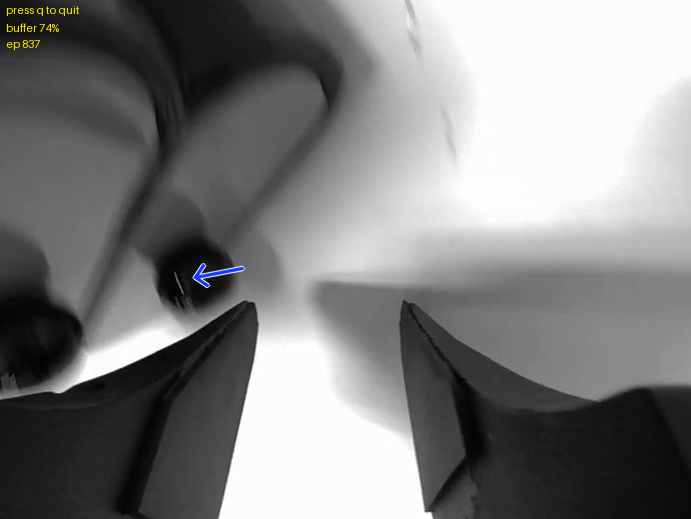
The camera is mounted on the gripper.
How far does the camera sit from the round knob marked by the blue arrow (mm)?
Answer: 156 millimeters
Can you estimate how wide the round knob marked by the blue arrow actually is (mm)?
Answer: 28 millimeters
